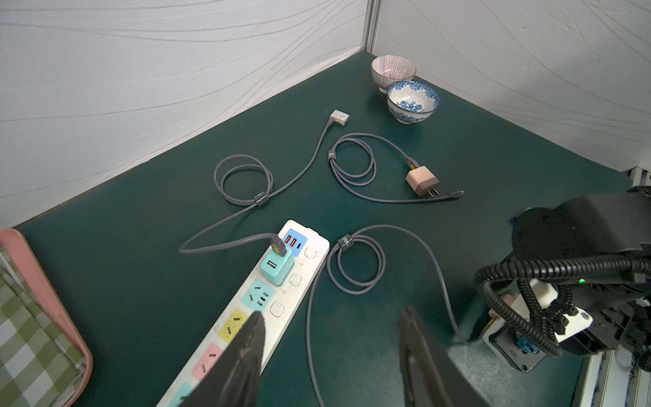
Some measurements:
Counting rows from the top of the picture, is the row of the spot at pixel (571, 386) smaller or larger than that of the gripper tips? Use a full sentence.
The row number is larger for the spot at pixel (571, 386).

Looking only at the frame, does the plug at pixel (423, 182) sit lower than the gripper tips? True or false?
False.

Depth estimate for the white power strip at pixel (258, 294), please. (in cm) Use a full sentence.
The white power strip at pixel (258, 294) appears at a camera distance of 30.6 centimetres.

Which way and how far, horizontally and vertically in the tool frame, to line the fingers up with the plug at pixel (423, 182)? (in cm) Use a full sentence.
In the gripper frame, pointing the fingers straight at the plug at pixel (423, 182) calls for a shift of 18.9 centimetres to the right and 8.1 centimetres down.

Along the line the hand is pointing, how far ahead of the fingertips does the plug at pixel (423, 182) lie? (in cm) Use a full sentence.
The plug at pixel (423, 182) lies ahead of the gripper tips, along the gripper axis, by 32.4 centimetres.

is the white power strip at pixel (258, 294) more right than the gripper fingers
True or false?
false

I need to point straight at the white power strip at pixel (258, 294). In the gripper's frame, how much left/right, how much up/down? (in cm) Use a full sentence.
To center the white power strip at pixel (258, 294) on the tool axis, the gripper moves 8.5 centimetres to the left and 16.0 centimetres down.

